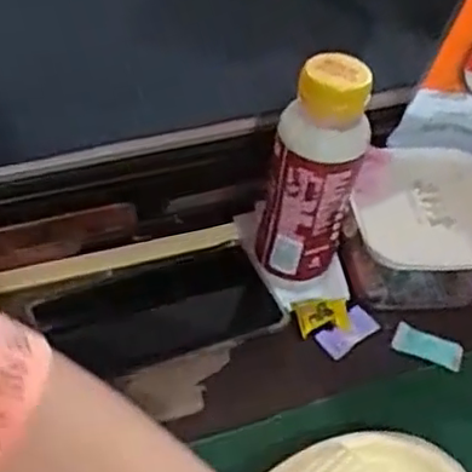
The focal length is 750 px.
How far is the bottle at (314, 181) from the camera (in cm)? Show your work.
Edge pixels: (350, 55), (277, 276)
Real size ~ 15.2 cm
Size in the image = sqrt((350 - 277)**2 + (276 - 55)**2) = 233 px
Distance = focal length * real size / size in the image = 750 * 15.2 / 233 = 48.9 cm
